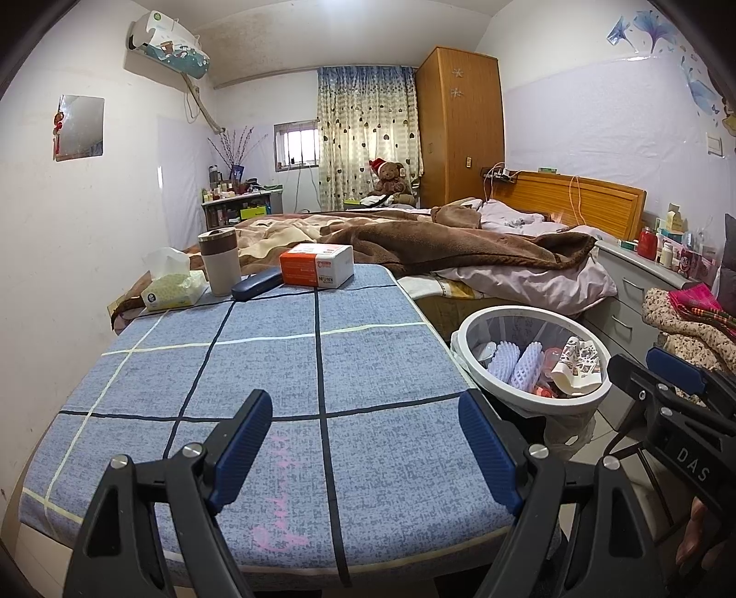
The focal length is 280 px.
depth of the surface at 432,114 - 1.95m.
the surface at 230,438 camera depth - 0.08m.
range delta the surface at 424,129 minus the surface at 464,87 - 0.62m.
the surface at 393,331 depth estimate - 0.39m.
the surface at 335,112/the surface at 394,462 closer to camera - The surface at 394,462.
